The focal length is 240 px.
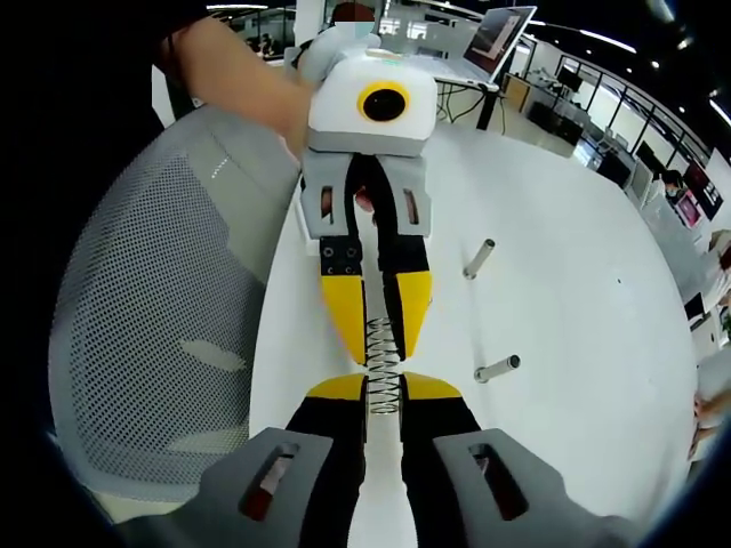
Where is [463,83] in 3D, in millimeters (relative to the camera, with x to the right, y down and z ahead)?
(186, -395, 377)

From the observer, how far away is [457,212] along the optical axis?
0.322m

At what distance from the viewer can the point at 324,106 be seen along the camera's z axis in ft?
0.336

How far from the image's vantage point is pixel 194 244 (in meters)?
0.179

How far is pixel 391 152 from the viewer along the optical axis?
5.56 inches

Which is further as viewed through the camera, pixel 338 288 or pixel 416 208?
pixel 416 208

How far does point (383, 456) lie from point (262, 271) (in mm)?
236

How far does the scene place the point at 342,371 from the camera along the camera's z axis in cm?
19.3

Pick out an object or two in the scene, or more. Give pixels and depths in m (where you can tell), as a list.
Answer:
- spring (383, 363): 0.120 m
- grey mesh chair (150, 344)

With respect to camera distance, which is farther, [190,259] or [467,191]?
[467,191]

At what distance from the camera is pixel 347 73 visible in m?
0.086

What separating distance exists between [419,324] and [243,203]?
0.246 m

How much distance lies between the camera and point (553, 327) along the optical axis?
23.1 cm

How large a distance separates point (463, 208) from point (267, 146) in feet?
0.978

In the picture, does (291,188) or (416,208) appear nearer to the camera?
(416,208)

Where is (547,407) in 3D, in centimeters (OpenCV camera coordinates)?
(18.2, 14.5, 17.6)

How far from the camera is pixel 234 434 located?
0.530 feet

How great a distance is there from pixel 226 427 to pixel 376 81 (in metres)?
0.283
